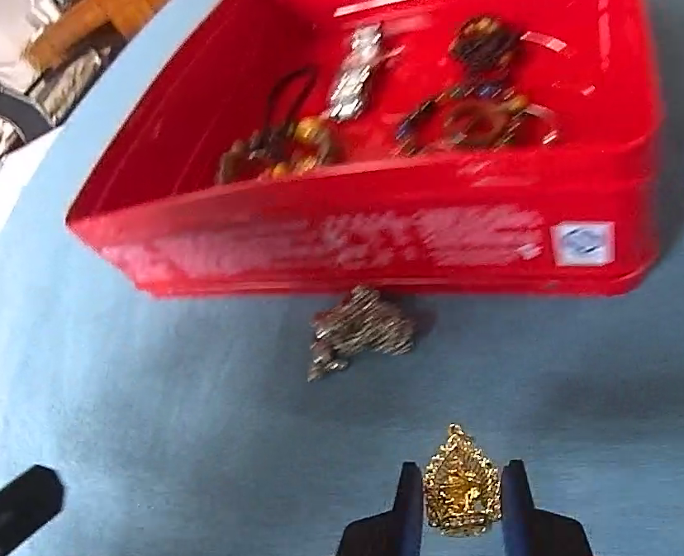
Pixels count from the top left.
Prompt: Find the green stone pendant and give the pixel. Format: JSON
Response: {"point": null}

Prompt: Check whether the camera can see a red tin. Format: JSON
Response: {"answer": true}

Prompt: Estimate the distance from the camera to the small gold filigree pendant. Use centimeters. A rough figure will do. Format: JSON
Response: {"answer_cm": 11}

